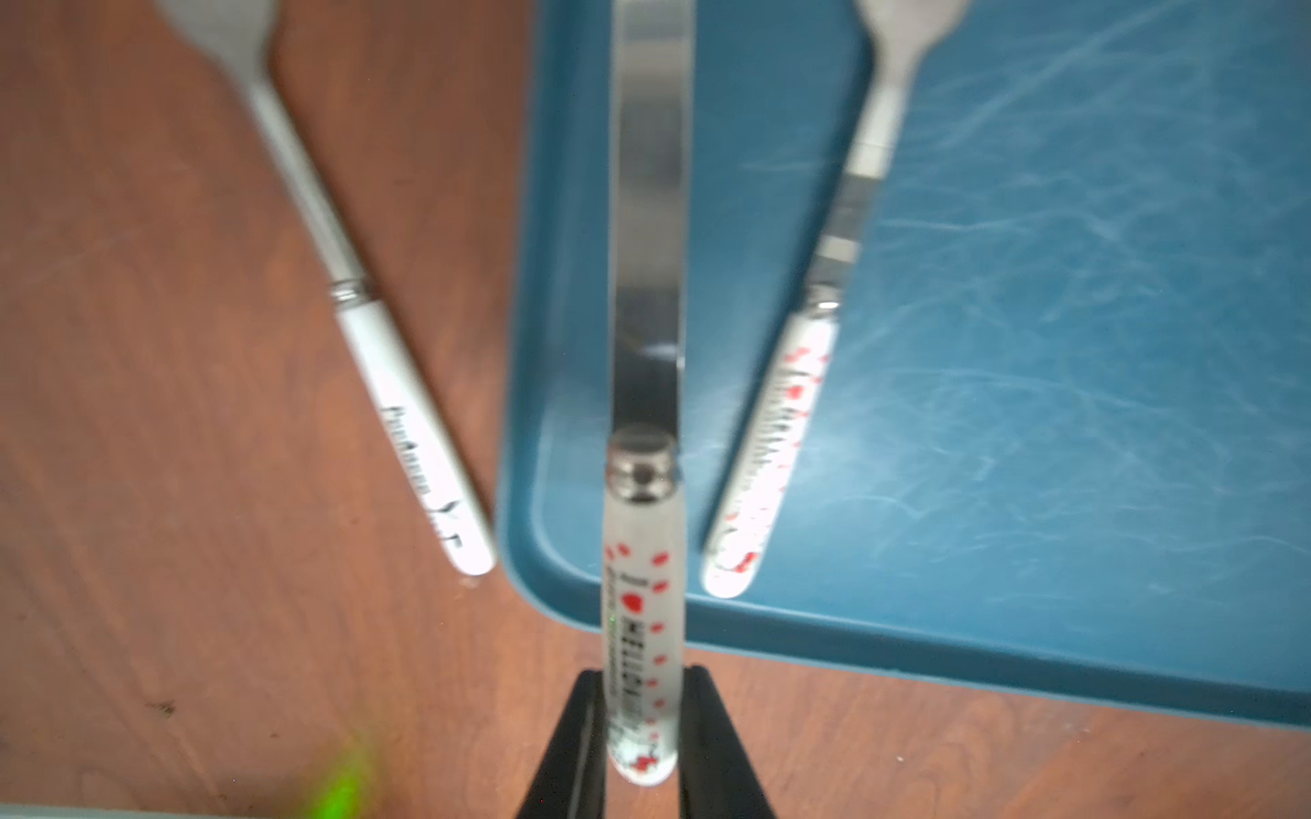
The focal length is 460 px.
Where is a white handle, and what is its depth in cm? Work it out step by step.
Position in the image: (384, 362)
Edges: (358, 306), (482, 573)
Span in the image = sqrt((482 - 358)^2 + (573 - 306)^2) = 294 px
True span: about 7.7 cm
Distance from the camera = focal length * true span / span in the image = 460 * 7.7 / 294 = 12.0 cm
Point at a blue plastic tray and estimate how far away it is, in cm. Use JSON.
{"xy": [1045, 524], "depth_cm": 14.2}
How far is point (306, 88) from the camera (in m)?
0.091
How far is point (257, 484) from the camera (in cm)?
13.5
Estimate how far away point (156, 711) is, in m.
0.184
